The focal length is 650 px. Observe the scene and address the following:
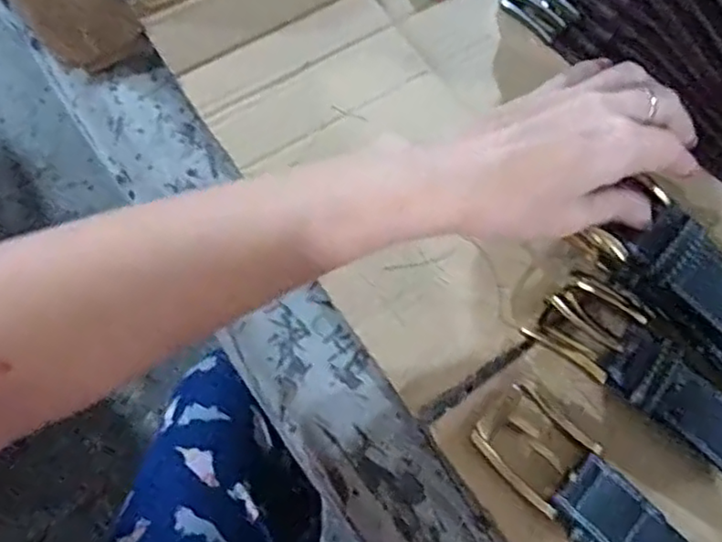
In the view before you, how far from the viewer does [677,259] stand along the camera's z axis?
32.7cm

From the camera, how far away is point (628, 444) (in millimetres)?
346

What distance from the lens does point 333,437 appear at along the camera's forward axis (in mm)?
342

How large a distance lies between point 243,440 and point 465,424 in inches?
10.01

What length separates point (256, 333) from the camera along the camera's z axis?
1.209ft

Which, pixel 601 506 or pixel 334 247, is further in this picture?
pixel 601 506

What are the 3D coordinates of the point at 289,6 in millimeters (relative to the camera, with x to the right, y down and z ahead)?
(-49, -182, 442)

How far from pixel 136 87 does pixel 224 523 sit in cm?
30.5

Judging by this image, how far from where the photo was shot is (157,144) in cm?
41.7

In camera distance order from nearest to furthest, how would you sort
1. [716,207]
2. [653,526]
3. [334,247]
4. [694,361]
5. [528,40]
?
[334,247], [653,526], [694,361], [716,207], [528,40]

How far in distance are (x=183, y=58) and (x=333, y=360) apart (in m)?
0.23

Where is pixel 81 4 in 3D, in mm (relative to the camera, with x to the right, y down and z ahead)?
(-175, -168, 411)

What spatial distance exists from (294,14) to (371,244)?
0.814 ft

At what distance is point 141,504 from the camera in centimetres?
49.3

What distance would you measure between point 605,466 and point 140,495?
34.5cm

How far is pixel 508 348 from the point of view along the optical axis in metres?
0.36

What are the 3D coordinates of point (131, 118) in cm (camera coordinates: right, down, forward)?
(-14.6, -9.8, 42.2)

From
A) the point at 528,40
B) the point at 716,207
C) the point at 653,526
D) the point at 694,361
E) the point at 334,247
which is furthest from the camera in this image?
the point at 528,40

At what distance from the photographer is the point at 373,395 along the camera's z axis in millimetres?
350

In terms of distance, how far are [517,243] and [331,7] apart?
0.696 feet

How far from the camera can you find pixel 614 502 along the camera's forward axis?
30.9cm

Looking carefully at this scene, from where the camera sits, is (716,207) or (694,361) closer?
(694,361)

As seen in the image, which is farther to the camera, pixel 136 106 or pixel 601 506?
pixel 136 106
